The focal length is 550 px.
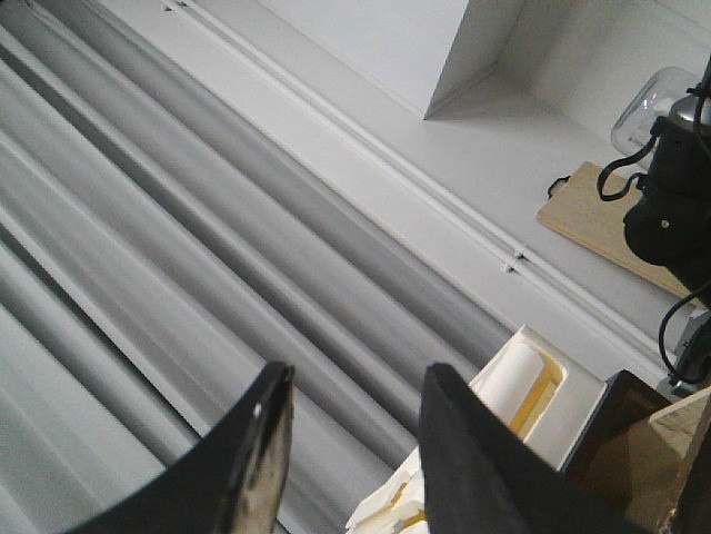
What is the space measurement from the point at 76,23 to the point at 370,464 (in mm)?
1316

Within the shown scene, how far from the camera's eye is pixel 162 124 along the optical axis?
1.273m

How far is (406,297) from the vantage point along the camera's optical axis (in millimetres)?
1137

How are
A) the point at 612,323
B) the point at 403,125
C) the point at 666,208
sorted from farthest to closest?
the point at 403,125, the point at 612,323, the point at 666,208

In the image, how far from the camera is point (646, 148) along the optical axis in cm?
49.2

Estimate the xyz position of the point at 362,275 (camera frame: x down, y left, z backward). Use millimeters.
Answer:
(62, -14, -1115)

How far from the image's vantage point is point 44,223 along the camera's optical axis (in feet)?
3.457

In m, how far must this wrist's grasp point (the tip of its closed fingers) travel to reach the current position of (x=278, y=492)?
0.023

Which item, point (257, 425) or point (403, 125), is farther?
point (403, 125)

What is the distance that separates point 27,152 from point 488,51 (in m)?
1.081

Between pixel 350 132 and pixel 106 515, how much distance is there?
1.326m

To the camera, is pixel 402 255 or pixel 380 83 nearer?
pixel 402 255

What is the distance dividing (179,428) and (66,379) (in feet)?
0.634

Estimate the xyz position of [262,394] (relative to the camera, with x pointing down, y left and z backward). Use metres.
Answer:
(0.026, 0.016, -0.096)

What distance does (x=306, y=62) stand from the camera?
147.0 cm

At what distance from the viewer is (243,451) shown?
0.084 metres

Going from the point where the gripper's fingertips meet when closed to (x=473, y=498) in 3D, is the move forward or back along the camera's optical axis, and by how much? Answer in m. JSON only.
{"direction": "back", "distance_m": 0.025}

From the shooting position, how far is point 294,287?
3.490 ft

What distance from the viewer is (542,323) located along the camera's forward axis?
44.18 inches

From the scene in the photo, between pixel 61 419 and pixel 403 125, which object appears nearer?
pixel 61 419

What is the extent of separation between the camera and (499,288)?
1.160 metres

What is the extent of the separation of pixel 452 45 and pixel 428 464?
4.034 ft

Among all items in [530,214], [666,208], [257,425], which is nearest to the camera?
[257,425]

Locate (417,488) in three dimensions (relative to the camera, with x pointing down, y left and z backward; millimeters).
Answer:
(158, -40, -358)

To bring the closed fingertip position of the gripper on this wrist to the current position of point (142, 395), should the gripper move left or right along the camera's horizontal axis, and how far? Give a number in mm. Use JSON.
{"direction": "left", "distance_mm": 329}

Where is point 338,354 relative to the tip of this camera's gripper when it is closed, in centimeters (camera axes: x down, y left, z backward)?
(16.8, 3.2, -89.1)

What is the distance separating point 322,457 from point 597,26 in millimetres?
1114
